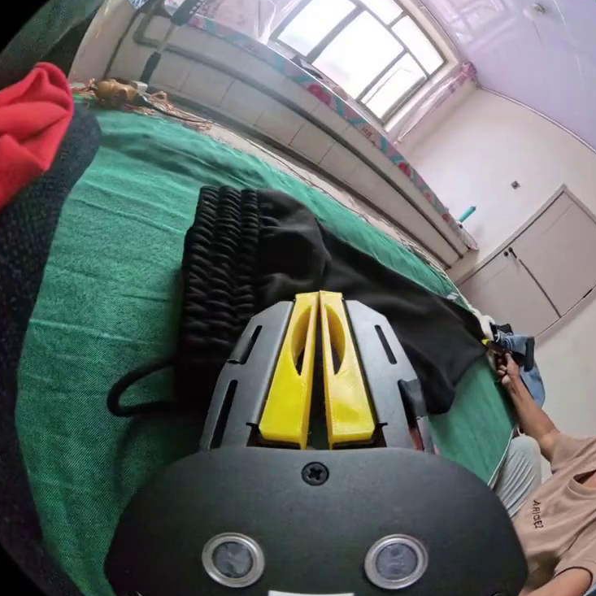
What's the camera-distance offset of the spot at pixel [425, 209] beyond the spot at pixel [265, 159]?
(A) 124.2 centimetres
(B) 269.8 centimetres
A
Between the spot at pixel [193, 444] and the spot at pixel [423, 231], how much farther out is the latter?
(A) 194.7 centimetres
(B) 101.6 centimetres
A
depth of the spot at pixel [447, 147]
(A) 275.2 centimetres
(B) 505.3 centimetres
A
